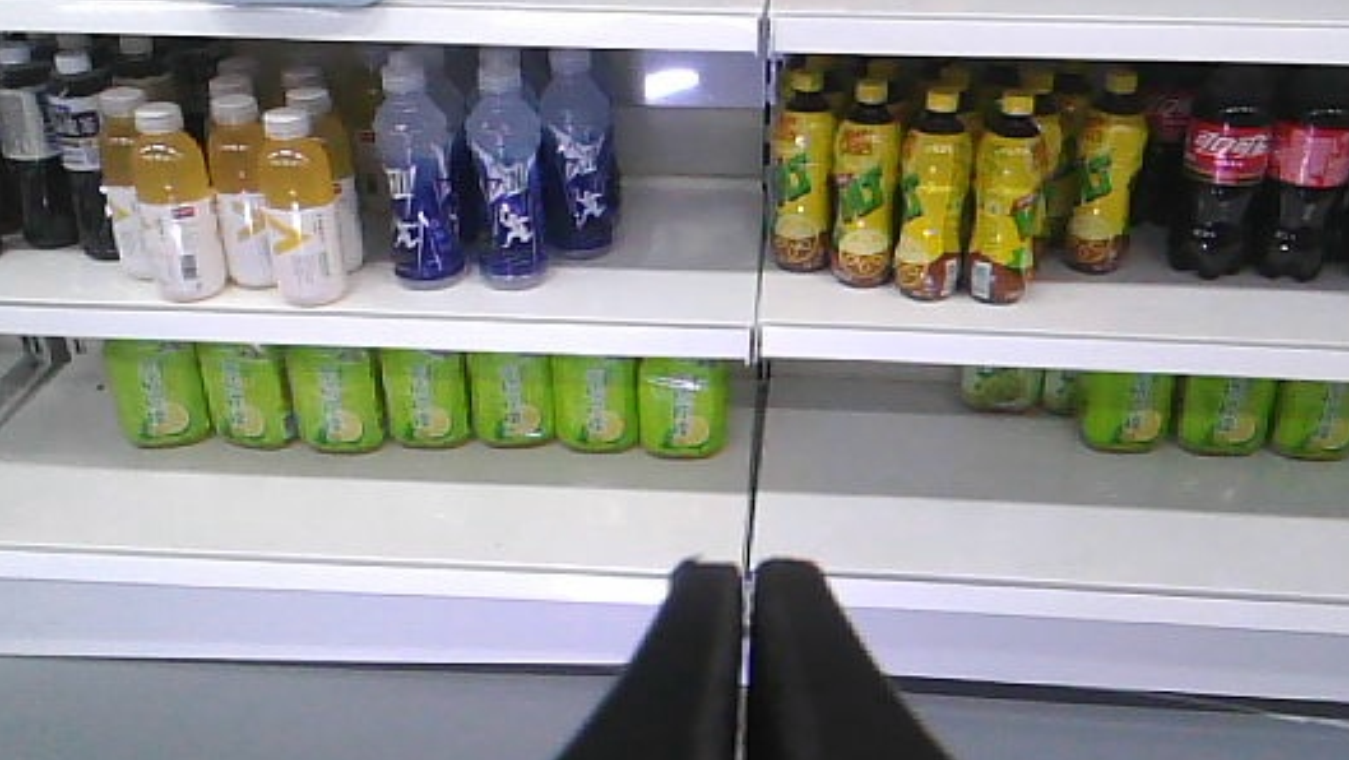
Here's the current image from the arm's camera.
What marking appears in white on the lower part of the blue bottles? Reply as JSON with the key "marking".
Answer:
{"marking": "a running human figure"}
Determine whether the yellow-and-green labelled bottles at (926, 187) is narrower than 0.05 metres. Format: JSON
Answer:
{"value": false}
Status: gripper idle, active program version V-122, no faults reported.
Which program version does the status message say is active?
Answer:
The active program version is V-122.
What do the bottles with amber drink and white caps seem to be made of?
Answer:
They seem to be made of clear plastic.
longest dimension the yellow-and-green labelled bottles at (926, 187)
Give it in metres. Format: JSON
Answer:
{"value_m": 0.21}
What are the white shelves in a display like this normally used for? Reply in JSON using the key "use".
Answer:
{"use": "holding and displaying goods"}
